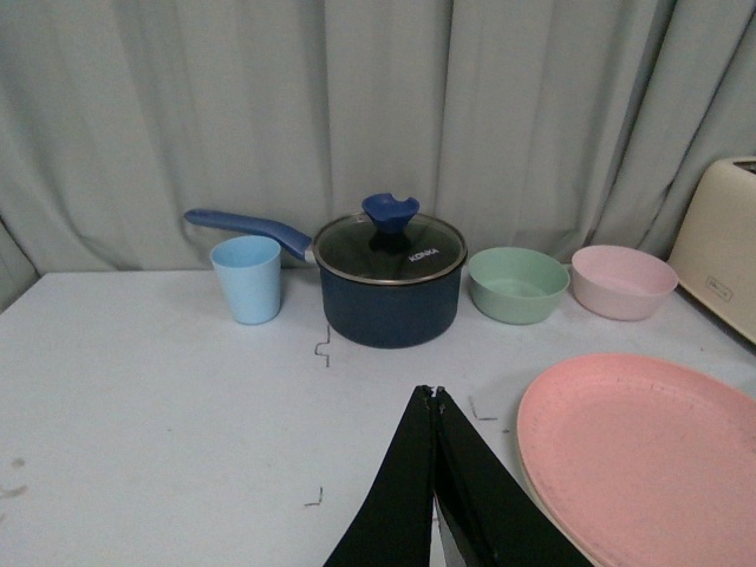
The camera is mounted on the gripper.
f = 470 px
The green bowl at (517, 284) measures 0.11 meters across.
